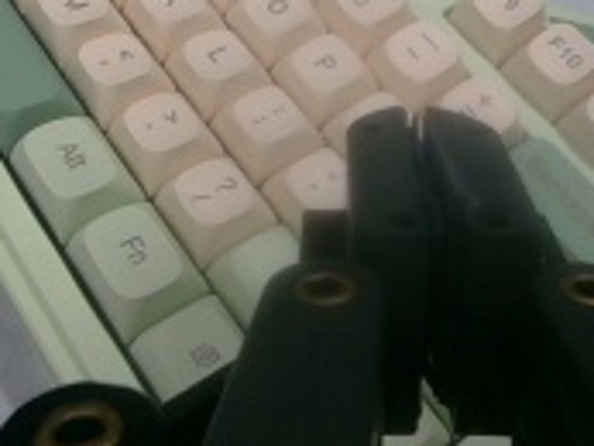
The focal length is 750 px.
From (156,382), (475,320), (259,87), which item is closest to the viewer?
(475,320)

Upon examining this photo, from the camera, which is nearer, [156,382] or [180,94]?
[156,382]

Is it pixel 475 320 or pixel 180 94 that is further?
pixel 180 94

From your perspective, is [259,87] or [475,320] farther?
[259,87]

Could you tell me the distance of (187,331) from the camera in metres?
0.131

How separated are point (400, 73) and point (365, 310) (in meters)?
0.101

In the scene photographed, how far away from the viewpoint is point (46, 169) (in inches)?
5.65

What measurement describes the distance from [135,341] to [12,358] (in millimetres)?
35

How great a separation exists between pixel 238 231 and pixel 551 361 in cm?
8.3

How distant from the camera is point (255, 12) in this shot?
0.167m

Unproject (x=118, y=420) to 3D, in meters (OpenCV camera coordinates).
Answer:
(-0.014, 0.016, 0.063)

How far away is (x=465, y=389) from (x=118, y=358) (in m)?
0.074

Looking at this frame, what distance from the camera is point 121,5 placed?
0.561 feet

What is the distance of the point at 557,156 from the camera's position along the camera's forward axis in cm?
15.2

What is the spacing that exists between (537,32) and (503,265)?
11.2 cm

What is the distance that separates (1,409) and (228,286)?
5.1 cm

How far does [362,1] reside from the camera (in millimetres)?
168

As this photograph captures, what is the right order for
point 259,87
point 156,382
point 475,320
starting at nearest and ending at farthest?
1. point 475,320
2. point 156,382
3. point 259,87

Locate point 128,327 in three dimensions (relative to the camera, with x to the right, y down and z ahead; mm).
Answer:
(-29, 18, 135)

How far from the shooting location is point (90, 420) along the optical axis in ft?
0.211

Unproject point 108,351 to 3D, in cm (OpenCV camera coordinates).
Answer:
(-3.3, 2.2, 13.6)

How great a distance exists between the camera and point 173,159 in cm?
14.7

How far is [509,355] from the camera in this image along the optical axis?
3.05 inches
